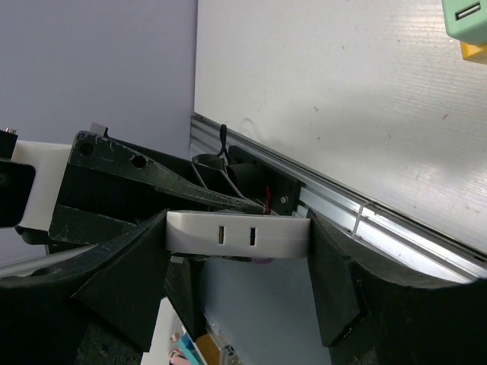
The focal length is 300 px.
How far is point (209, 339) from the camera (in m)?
0.860
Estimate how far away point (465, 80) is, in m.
0.266
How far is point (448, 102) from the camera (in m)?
0.279
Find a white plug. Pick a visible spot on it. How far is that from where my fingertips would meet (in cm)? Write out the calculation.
Where the fingertips would meet: pixel (238, 218), depth ≈ 14.9 cm
White plug: pixel (282, 236), depth ≈ 12.4 cm
Forward = object depth - fingertip depth = 12.4 - 14.9 = -2.5 cm
Right of the fingertips ≈ 1.9 cm
Down from the fingertips ≈ 0.4 cm
Total distance = √(forward² + right² + down²) = √((-2.5)² + 1.9² + 0.4²) = 3.2 cm
